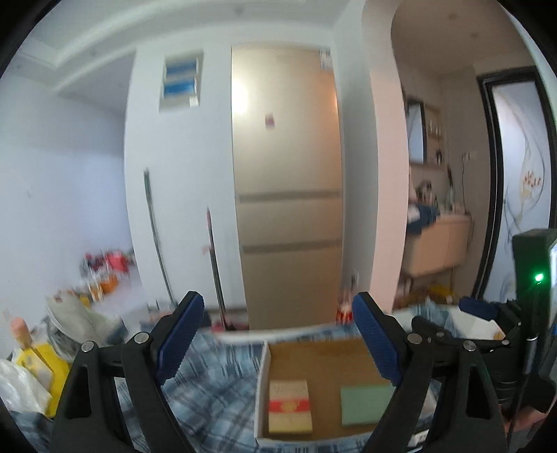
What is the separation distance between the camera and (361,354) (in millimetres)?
329

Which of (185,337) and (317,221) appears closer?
(185,337)

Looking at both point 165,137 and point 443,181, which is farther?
point 443,181

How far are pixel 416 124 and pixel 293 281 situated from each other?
176.9 centimetres

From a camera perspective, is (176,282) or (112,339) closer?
(112,339)

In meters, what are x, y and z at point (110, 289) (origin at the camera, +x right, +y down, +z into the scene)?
(-1.919, 0.618, 1.828)

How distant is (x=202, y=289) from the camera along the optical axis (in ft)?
5.254

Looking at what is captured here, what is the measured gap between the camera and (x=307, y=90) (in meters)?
0.866

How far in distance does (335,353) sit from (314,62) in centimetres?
120.7

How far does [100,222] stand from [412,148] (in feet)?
12.637

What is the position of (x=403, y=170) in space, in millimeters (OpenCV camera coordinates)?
(761, -391, 1094)

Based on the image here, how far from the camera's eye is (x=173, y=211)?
143.1 centimetres

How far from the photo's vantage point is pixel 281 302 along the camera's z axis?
1.118 meters

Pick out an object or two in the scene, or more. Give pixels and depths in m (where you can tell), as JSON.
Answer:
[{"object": "tall beige refrigerator", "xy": [289, 195], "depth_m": 0.985}, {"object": "rounded archway", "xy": [386, 167], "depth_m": 1.081}, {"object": "rumpled blue plaid cloth", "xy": [216, 390], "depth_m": 0.260}, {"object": "red band", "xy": [290, 406]}]

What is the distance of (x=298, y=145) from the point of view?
93.3cm

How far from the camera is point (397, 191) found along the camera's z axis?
1122mm

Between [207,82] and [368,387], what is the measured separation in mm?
1795

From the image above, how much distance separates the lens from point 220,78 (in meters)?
1.220
